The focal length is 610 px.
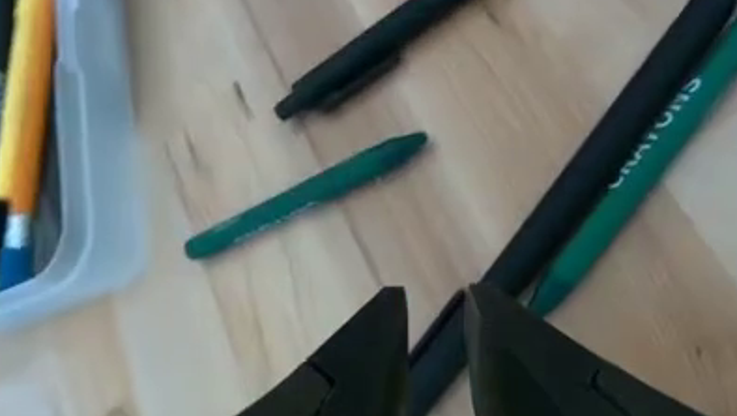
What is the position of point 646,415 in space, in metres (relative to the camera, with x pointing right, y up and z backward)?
(0.028, -0.021, -0.061)

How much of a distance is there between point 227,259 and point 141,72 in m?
0.093

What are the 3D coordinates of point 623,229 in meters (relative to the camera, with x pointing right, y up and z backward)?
(0.061, -0.005, -0.142)

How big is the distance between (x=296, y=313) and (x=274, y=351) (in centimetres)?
1.3

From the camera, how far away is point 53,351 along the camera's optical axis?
231 mm

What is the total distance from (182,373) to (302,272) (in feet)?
0.181

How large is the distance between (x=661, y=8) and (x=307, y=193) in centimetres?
10.8

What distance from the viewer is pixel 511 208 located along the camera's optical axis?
0.156 meters

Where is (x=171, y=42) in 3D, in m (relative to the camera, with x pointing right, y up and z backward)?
(-0.076, 0.064, -0.237)

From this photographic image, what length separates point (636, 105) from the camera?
140 mm

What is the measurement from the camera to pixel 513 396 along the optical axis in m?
0.077

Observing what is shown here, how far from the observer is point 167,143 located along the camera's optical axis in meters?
0.225

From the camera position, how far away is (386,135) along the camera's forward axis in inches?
7.07

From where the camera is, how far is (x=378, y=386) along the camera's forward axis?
6.8 cm

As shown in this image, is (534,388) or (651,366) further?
(651,366)

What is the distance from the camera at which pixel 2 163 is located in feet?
0.743

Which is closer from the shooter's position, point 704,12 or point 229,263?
point 704,12

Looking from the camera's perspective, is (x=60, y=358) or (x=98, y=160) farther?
(x=60, y=358)

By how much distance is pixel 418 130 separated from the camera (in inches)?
6.89

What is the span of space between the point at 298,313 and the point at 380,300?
3.48 inches

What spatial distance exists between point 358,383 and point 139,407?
0.531ft

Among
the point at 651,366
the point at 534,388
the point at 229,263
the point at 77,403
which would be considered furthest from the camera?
the point at 77,403

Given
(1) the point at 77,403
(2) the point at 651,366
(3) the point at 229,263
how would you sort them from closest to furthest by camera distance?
1. (2) the point at 651,366
2. (3) the point at 229,263
3. (1) the point at 77,403
